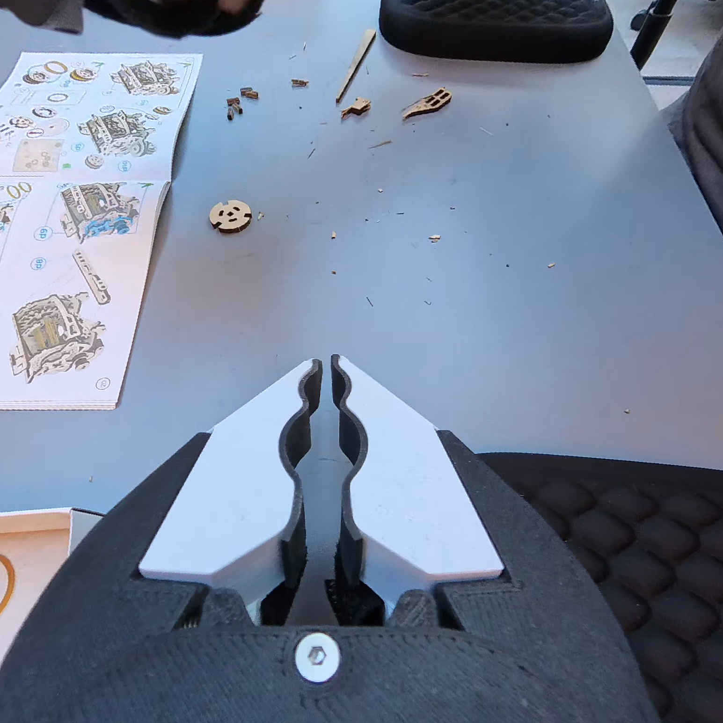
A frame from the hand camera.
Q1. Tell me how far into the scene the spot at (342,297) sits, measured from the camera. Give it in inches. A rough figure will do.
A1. Approx. 8 inches

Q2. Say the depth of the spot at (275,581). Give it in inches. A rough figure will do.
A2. Approx. 3 inches

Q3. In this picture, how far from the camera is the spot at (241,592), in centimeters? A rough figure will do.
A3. Approx. 6 centimeters

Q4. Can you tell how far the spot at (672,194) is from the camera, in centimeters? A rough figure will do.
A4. Approx. 26 centimeters

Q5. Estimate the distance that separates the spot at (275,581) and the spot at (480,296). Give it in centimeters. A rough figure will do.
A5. Approx. 18 centimeters

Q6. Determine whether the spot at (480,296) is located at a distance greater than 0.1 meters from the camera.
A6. Yep

